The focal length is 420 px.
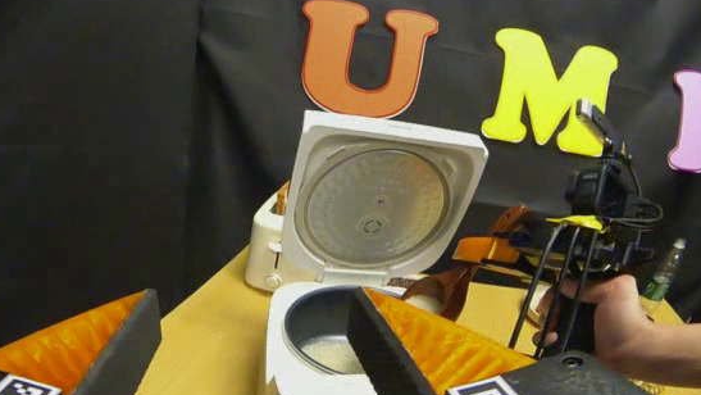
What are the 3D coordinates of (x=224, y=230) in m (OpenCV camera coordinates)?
(-0.319, 0.103, 1.024)

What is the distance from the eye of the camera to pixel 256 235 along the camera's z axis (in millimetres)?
668

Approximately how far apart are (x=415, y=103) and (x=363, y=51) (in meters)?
0.179

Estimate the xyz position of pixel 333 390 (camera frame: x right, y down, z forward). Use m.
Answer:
(-0.005, 0.189, 0.317)

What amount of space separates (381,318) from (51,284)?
2.759 feet

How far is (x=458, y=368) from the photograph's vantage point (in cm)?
10.3

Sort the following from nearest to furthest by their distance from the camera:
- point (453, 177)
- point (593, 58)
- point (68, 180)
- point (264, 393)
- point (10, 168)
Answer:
point (264, 393)
point (453, 177)
point (10, 168)
point (68, 180)
point (593, 58)

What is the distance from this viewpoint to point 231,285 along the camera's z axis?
2.249 feet

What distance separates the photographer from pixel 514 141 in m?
0.900

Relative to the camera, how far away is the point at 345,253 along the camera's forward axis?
522 mm

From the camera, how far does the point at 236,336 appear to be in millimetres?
554

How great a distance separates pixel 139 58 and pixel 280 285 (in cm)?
58.1

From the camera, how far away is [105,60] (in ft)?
2.097

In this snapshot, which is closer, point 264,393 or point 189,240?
point 264,393

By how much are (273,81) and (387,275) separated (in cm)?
58.9

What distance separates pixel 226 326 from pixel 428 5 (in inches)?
33.04

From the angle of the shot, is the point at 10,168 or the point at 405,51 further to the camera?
the point at 405,51

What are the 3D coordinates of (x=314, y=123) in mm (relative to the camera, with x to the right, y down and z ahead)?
(-36, -85, 411)

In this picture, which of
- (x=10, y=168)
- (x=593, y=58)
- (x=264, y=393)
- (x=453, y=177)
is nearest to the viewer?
(x=264, y=393)

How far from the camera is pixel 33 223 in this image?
23.98 inches

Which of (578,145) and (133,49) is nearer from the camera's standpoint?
(133,49)

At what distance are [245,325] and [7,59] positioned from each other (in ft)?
2.068

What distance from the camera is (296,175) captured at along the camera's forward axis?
1.435 feet
